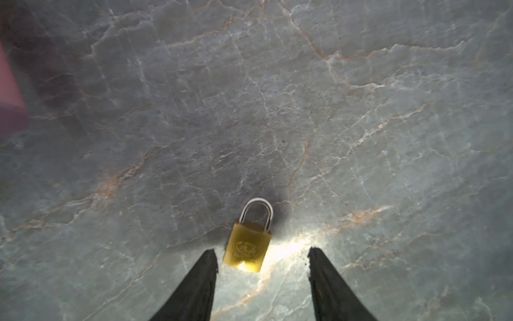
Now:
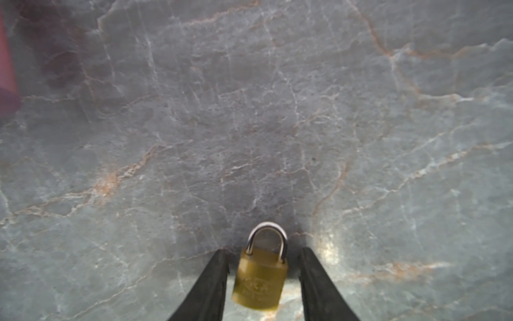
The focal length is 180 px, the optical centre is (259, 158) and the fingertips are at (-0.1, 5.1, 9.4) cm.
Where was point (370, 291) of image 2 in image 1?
[340, 239]
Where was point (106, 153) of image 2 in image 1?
[106, 159]
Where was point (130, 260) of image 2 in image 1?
[135, 253]
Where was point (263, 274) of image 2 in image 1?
[251, 240]
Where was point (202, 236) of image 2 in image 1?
[200, 218]
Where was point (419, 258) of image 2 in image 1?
[369, 205]
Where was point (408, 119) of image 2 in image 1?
[345, 104]
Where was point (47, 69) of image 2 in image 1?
[43, 91]
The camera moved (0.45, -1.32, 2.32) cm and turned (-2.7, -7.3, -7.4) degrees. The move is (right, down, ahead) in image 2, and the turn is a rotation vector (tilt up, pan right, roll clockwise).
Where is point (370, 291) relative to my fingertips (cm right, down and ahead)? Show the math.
Same point in image 1: (340, 239)
Lens distortion: small
Corrected for the turn = (340, 239) rotated by (2.7, 7.3, 7.4) degrees = (356, 245)
Shift in y = 245 − 291 = -46 px
Pixels from centre = 245 − 158 = 87 px
Depth = (focal length × move down − pixels from centre × move ahead) / shift = (180 × (-1.32) − 87 × 2.32) / (-46) = (-237.6 − 201.84) / (-46) = -439.44 / (-46) = 9.6 cm
Right of the camera ≈ 5.9 cm
Down from the camera ≈ 6.6 cm
From the fingertips = (right, down, depth) − fingertips = (5.9, 6.6, 9.6) − (-0.1, 5.1, 9.4) = (6.0, 1.5, 0.2) cm
If I closed now, would that point be between the fingertips? no
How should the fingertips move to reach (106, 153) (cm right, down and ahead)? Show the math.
Same point in image 1: (106, 159)
Lens distortion: small
Corrected for the turn = (106, 159) rotated by (2.7, 7.3, 7.4) degrees = (143, 134)
Shift in x = 143 − 106 = 37 px
Pixels from centre = 143 − 259 = -116 px
Depth = (focal length × move right − pixels from centre × move ahead) / shift = (180 × 0.45 − (-116) × 2.32) / 37 = (81 − (-269.12)) / 37 = 350.12 / 37 = 9.5 cm
Right of the camera = (x − centre x) × depth / focal length = (106 − 259) × 9.5 / 180 = -8.1 cm
Down from the camera = (y − centre y) × depth / focal length = (153 − 158) × 9.5 / 180 = -0.3 cm
From the fingertips = (right, down, depth) − fingertips = (-8.1, -0.3, 9.5) − (-0.1, 5.1, 9.4) = (-8.0, -5.4, 0.1) cm
If I closed now, would that point be between the fingertips? no
